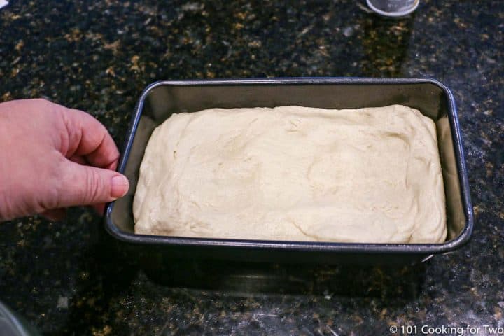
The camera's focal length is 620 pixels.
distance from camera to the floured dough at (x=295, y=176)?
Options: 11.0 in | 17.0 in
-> 17.0 in
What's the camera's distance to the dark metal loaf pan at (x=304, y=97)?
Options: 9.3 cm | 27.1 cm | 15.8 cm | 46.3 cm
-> 46.3 cm
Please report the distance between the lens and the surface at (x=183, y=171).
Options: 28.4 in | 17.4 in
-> 17.4 in
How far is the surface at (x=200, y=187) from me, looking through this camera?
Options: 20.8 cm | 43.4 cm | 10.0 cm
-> 43.4 cm
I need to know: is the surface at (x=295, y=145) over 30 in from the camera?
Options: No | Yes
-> No
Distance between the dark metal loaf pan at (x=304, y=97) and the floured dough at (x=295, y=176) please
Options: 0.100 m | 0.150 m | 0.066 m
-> 0.066 m
